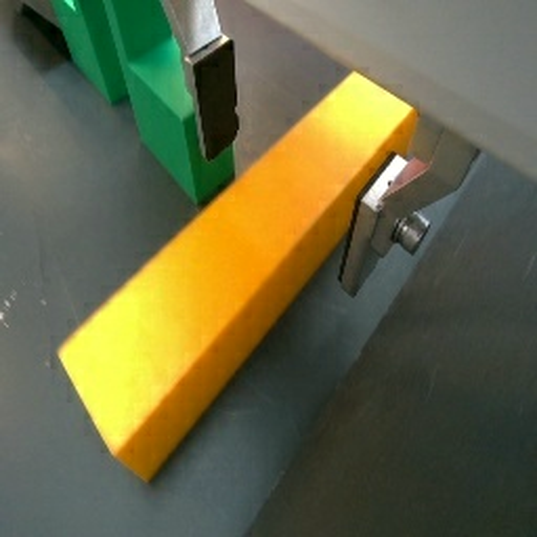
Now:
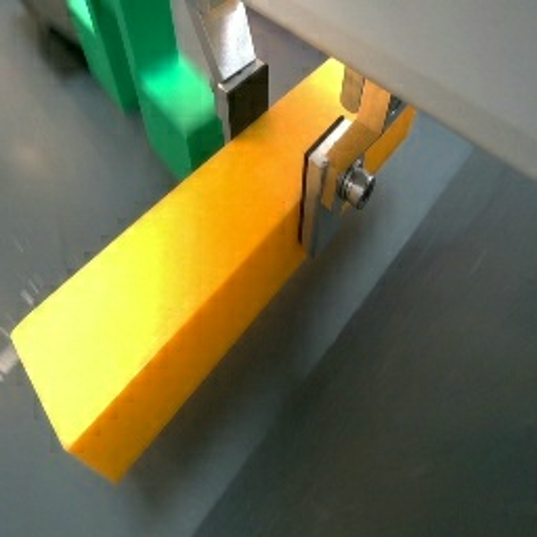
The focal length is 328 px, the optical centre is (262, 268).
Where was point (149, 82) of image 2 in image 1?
[138, 64]
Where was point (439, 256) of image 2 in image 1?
[478, 255]
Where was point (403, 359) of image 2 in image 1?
[452, 383]
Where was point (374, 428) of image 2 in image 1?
[426, 476]
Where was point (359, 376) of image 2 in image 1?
[396, 403]
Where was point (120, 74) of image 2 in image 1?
[106, 60]
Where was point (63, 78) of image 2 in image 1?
[43, 68]
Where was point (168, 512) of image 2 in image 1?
out of view
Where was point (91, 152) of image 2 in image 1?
[74, 147]
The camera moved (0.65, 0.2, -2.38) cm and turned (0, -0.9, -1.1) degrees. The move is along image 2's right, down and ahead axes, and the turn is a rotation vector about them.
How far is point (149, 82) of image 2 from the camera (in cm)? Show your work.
In image 1: (138, 64)
Lens distortion: small, but non-square pixels can throw off triangulation
Estimated depth: about 19.5 cm
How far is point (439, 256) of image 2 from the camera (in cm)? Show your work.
In image 1: (478, 255)
Lens distortion: small
Without the rotation = (478, 255) rotated by (0, 0.9, 1.1) degrees = (486, 259)
Disparity in x = 486 - 439 = 47 px
Pixels from centre = 486 - 262 = 224 px
Depth = (focal length * move right - pixels from centre * move ahead) / disparity = (328 * 0.65 - 224 * (-2.38)) / 47 = (213.2 - (-533.12)) / 47 = 746.32 / 47 = 15.9 cm
